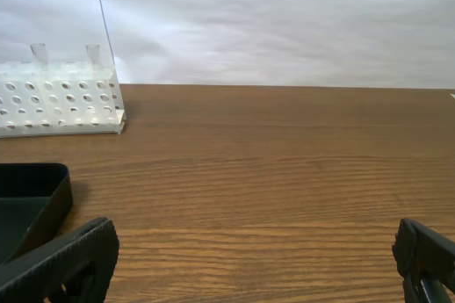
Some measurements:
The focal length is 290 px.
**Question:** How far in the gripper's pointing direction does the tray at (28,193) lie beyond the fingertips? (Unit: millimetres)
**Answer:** 149 mm

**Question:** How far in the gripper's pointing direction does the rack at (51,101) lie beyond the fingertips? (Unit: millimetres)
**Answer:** 280 mm

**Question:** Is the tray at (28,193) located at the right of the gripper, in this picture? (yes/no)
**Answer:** no

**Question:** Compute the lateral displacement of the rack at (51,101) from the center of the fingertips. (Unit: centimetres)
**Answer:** 30.5 cm to the left

